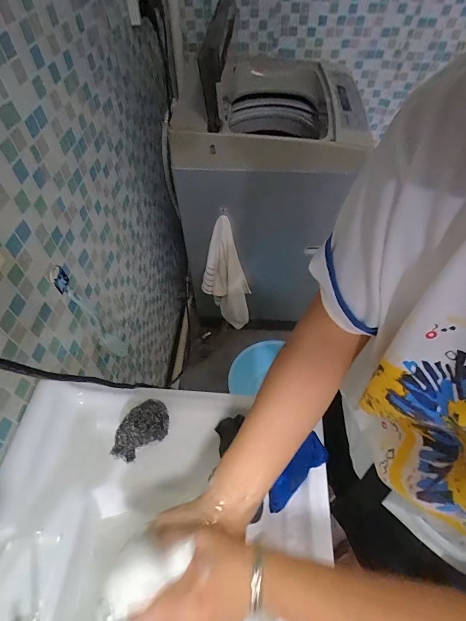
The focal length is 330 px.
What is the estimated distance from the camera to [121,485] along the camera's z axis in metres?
0.50

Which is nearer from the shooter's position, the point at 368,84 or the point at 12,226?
the point at 12,226

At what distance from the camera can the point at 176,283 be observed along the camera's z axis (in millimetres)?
1493

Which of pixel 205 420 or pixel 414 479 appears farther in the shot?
pixel 205 420

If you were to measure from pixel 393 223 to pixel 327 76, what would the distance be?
46.92 inches

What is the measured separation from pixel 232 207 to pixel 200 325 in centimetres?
67.8

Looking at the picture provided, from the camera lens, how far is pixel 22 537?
1.462 feet

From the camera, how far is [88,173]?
2.331ft

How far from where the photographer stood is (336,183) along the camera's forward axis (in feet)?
3.42

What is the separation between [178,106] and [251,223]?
399mm

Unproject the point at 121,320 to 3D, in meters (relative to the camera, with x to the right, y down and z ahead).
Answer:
(-0.298, 0.028, 0.889)

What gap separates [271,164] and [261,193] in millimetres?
94

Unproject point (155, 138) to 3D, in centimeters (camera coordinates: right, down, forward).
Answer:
(-24.8, -54.9, 106.2)

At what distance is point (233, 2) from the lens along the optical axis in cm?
96.2

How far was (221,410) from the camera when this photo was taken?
544mm

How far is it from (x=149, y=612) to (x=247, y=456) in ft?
0.48

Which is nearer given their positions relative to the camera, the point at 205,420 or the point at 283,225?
the point at 205,420

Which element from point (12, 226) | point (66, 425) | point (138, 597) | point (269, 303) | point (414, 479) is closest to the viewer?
point (138, 597)

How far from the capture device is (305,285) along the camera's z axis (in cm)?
135.2

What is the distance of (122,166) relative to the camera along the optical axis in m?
0.85

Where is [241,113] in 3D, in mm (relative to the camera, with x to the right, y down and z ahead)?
(29, -702, 1182)

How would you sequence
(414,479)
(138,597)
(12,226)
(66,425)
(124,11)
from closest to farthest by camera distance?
(138,597), (414,479), (12,226), (66,425), (124,11)

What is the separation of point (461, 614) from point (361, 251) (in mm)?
276
